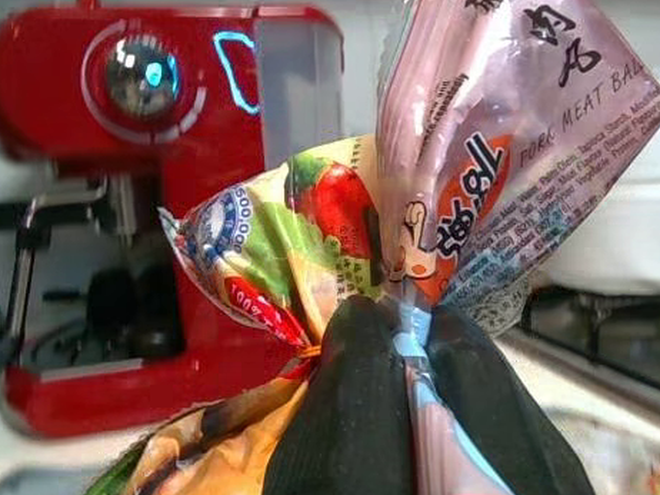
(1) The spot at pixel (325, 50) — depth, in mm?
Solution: About 441 millimeters
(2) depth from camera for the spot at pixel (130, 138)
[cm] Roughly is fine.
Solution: About 39 centimeters
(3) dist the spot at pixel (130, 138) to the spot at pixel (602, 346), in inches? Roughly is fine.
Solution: About 15 inches
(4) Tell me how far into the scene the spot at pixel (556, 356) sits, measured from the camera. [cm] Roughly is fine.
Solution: About 45 centimeters
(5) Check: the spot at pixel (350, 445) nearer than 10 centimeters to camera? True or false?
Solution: True
